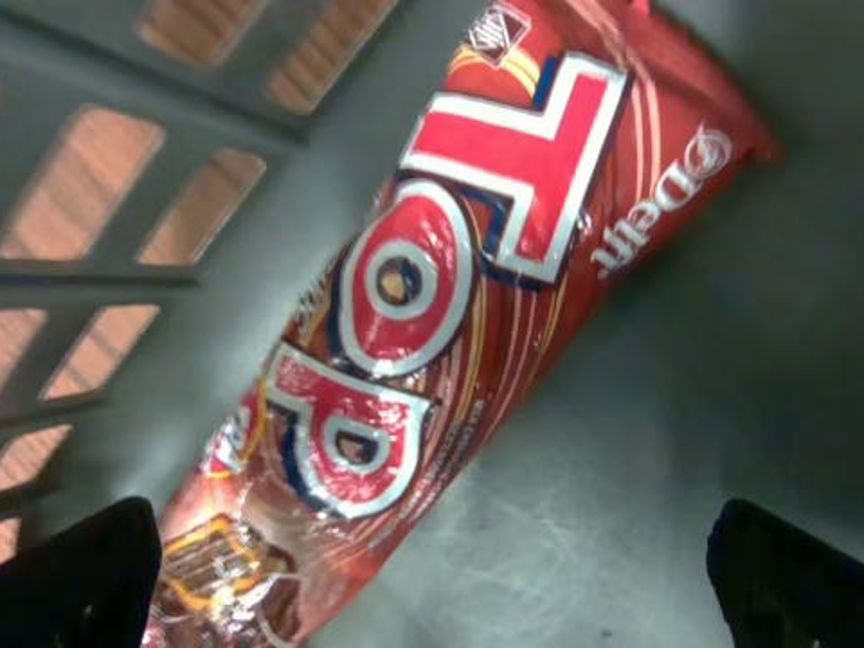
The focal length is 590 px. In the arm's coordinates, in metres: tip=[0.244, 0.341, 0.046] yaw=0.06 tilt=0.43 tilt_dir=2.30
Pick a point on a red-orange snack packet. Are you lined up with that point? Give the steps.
Red-orange snack packet: at (591, 128)
Spot straight below the gripper: (448, 491)
Offset right in the image ≈ 0.024 m
Offset up in the image ≈ 0.063 m
Image right, in the arm's axes = (cos(yaw), sin(yaw)) = (cos(0.06), sin(0.06)) = (0.998, 0.060)
Image up, in the arm's axes = (-sin(yaw), cos(yaw)) = (-0.060, 0.998)
Move = offset right * image right + offset up * image up = 0.024 * (0.998, 0.060) + 0.063 * (-0.060, 0.998) = (0.020, 0.064) m
Goal = tip + move = (0.244, 0.341) + (0.020, 0.064) = (0.264, 0.405) m
Distance to move = sqrt(0.020^2 + 0.064^2) = 0.067 m
Lined up (within 0.02 m)? 0.067 >= 0.02, so no
